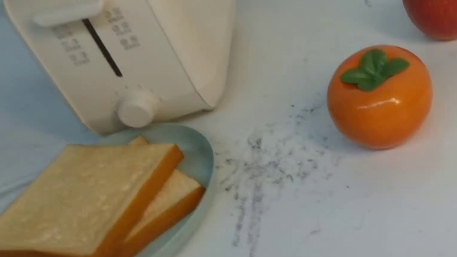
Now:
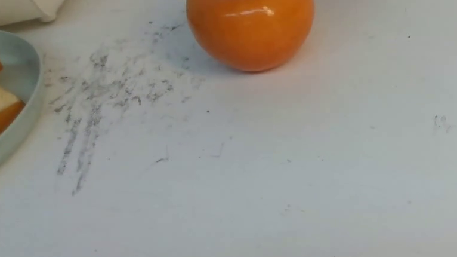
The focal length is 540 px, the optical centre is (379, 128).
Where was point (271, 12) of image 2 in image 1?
[398, 102]
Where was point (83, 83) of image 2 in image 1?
[244, 164]
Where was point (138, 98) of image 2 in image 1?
[290, 177]
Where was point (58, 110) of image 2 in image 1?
[227, 189]
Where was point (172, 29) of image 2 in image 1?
[311, 111]
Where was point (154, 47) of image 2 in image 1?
[298, 128]
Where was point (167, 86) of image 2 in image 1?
[313, 165]
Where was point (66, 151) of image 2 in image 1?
[238, 226]
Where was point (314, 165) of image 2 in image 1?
[442, 236]
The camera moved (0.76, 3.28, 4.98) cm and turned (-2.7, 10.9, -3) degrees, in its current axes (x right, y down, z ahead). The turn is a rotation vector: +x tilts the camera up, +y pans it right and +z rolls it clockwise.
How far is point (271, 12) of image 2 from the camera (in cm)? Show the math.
Match in image 1: (398, 102)
Lens distortion: small
Corrected for the turn = (398, 102) rotated by (2.7, -10.9, 3) degrees = (297, 74)
Parallax in y = 74 - 12 = 62 px
Pixels from centre = 74 - 128 = -54 px
Depth = (focal length * move down - pixels from centre * move ahead) / parallax = (540 * 3.28 - (-54) * 4.98) / 62 = (1771.2 - (-268.92)) / 62 = 2040.12 / 62 = 32.9 cm
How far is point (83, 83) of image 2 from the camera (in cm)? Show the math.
Match in image 1: (244, 164)
Lens distortion: small
Corrected for the turn = (244, 164) rotated by (2.7, -10.9, 3) degrees = (127, 130)
Parallax in y = 130 - 83 = 47 px
Pixels from centre = 130 - 128 = 2 px
Depth = (focal length * move down - pixels from centre * move ahead) / parallax = (540 * 3.28 - 2 * 4.98) / 47 = (1771.2 - 9.96) / 47 = 1761.24 / 47 = 37.5 cm
